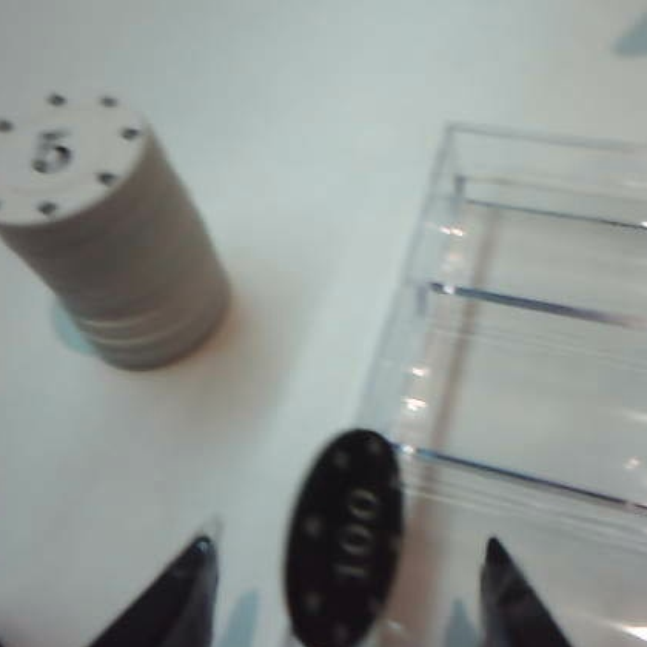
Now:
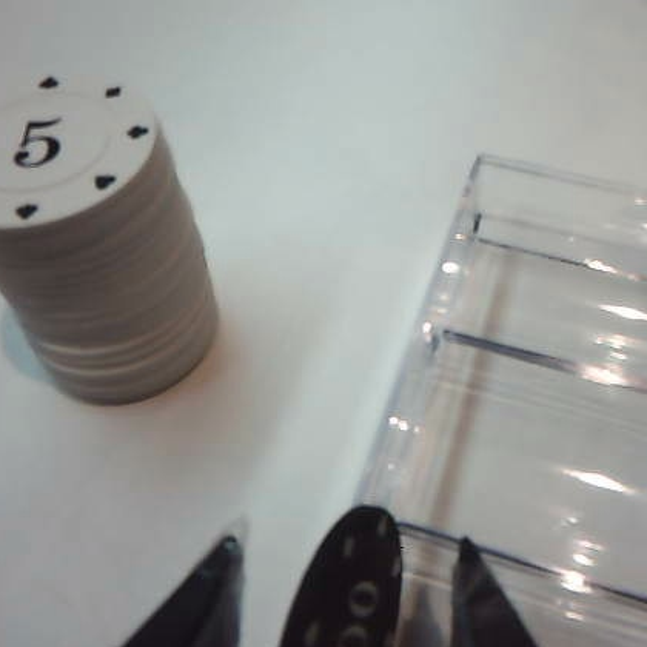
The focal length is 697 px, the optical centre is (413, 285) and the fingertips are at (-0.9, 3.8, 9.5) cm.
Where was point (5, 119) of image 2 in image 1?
[24, 134]
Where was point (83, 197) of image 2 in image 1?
[92, 194]
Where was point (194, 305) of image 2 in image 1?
[202, 280]
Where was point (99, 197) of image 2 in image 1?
[104, 193]
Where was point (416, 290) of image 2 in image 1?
[400, 250]
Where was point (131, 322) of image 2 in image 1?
[146, 298]
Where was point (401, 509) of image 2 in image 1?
[401, 438]
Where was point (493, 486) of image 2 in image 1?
[485, 415]
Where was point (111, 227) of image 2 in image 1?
[118, 217]
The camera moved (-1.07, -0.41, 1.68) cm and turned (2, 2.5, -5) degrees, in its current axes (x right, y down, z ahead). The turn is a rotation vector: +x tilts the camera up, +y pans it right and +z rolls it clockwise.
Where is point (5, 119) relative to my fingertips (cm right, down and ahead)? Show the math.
Match in image 1: (24, 134)
Lens distortion: small
Without the rotation = (24, 134) rotated by (-2, -2.5, 5) degrees = (0, 121)
Parallax in x = 0 - 5 = -5 px, too small to triangulate
Estimated depth ≈ 12.1 cm
Right of the camera = (x - centre x) * depth / focal length = (5 - 413) * 12.1 / 697 = -7.1 cm
Down from the camera = (y - centre y) * depth / focal length = (119 - 285) * 12.1 / 697 = -2.9 cm
From the fingertips = (right, down, depth) - fingertips = (-7.1, -2.9, 12.1) - (-0.9, 3.8, 9.5) = (-6.2, -6.7, 2.6) cm
Would closing now pinch that exact spot? no
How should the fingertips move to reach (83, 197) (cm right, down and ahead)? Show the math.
Match in image 1: (92, 194)
Lens distortion: small, but the point shifts too little to triangulate reliably
Estimated depth ≈ 11.1 cm
Right of the camera = (x - centre x) * depth / focal length = (83 - 413) * 11.1 / 697 = -5.3 cm
Down from the camera = (y - centre y) * depth / focal length = (197 - 285) * 11.1 / 697 = -1.4 cm
From the fingertips = (right, down, depth) - fingertips = (-5.3, -1.4, 11.1) - (-0.9, 3.8, 9.5) = (-4.4, -5.2, 1.6) cm
Would closing now pinch that exact spot? no
